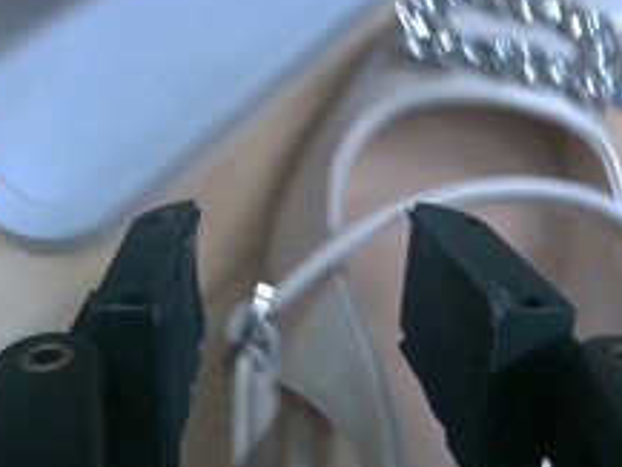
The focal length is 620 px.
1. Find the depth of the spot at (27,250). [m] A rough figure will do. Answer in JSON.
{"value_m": 0.16}
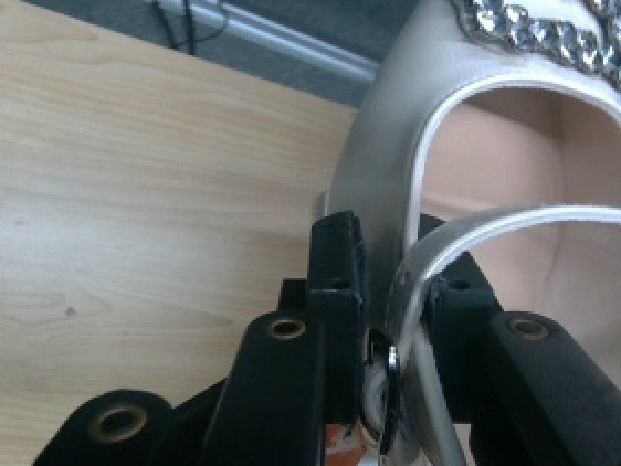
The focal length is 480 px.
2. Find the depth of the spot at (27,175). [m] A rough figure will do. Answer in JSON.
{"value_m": 0.29}
